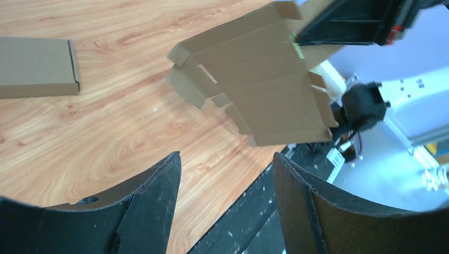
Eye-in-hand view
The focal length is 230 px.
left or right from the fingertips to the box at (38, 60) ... left
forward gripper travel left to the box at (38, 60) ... 19.8 cm
